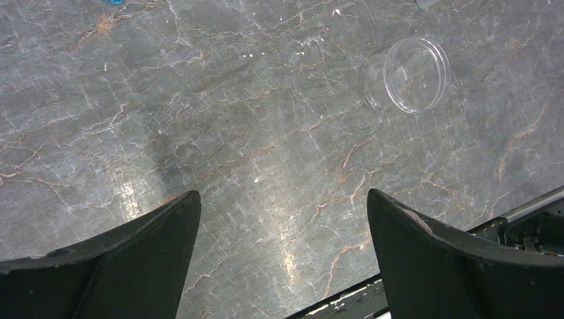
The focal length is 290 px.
Looking at this photo, what's the depth of point <143, 290>? Report lengths in mm.
=> It's about 88 mm away.
How far away does point <526, 68> sit from the point where this was shot? Report lengths in mm.
=> Somewhere near 475 mm.
Which is nearer in depth, point <294, 191> or point <36, 248>?
=> Point <36, 248>.
Tell me the distance from the viewpoint to point <366, 72>. Report lengths in mm.
=> Estimated at 357 mm.
